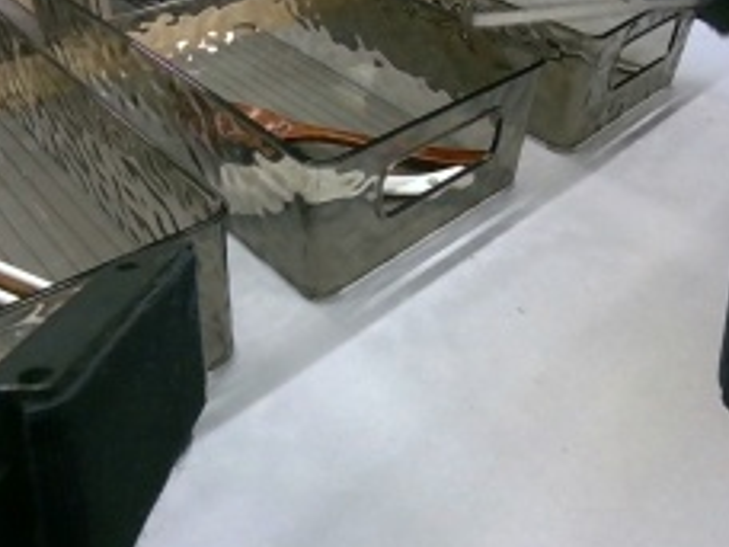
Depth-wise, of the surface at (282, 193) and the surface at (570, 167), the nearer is the surface at (282, 193).
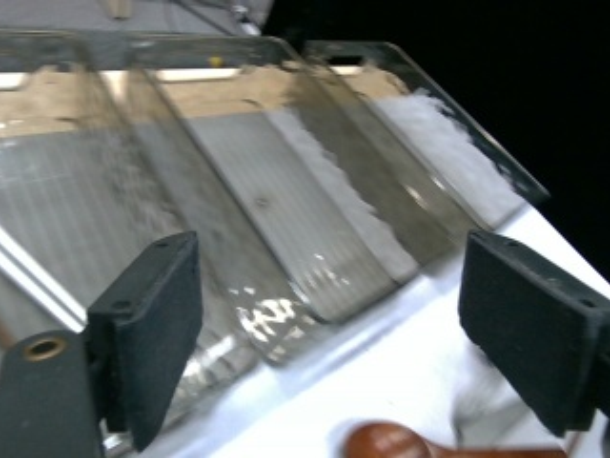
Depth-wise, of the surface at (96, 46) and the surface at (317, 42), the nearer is the surface at (96, 46).
